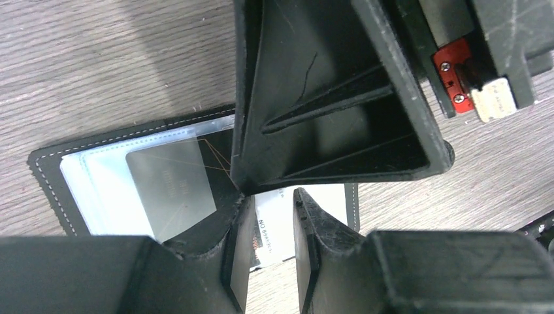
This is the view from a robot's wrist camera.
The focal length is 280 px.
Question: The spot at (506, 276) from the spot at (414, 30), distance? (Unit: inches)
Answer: 2.4

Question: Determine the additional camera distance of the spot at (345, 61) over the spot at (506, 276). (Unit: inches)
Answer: 1.7

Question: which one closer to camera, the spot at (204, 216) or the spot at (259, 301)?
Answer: spot at (204, 216)

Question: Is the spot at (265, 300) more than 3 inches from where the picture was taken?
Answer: yes

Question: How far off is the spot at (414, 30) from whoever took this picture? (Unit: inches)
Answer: 2.8

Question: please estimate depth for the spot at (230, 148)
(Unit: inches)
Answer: 5.7

